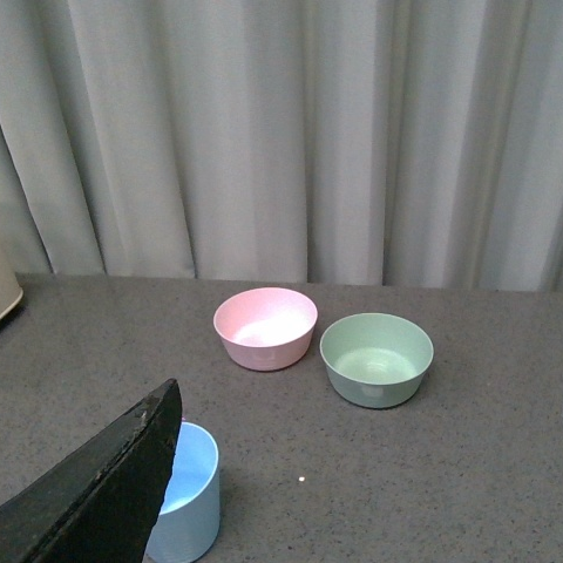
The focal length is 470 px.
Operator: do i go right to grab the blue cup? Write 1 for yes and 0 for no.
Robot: 0
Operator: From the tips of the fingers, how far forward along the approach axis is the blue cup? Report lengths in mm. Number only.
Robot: 113
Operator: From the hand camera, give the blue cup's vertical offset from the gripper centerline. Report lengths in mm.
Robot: down 230
